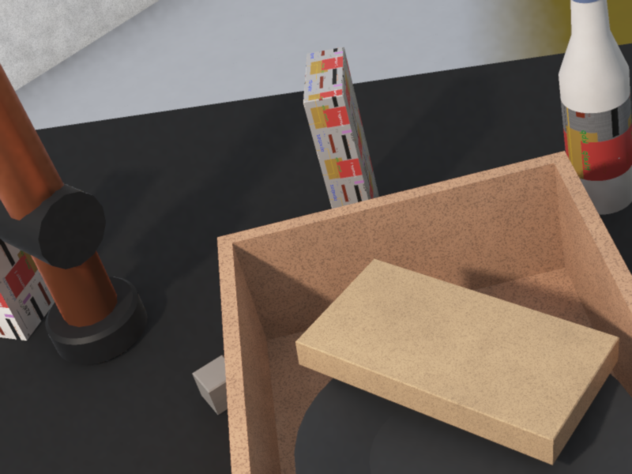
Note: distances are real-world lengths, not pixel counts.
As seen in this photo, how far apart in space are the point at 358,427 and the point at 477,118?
0.51 m

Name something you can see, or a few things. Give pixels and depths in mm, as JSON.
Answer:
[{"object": "box", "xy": [462, 357], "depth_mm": 739}]

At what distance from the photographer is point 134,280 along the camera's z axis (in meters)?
1.08

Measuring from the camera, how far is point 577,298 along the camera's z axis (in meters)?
0.92

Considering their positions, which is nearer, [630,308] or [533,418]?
[533,418]

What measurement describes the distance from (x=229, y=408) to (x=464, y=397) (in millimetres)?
165

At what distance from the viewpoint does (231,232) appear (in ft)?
3.63

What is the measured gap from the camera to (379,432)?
749 mm

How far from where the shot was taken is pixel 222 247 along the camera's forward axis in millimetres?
892

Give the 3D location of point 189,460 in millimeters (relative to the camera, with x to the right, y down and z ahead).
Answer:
(-104, 185, 880)

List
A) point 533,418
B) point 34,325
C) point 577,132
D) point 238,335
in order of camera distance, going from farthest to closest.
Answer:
1. point 34,325
2. point 577,132
3. point 238,335
4. point 533,418

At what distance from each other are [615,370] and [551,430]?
0.18 metres

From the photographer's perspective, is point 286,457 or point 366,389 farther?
point 286,457

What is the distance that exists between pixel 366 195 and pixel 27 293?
34.5cm

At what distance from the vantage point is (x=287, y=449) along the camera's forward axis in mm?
862

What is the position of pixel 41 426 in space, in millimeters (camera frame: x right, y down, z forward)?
(-244, 168, 950)

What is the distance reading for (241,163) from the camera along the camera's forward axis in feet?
3.94

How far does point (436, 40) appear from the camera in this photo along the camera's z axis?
9.715 feet
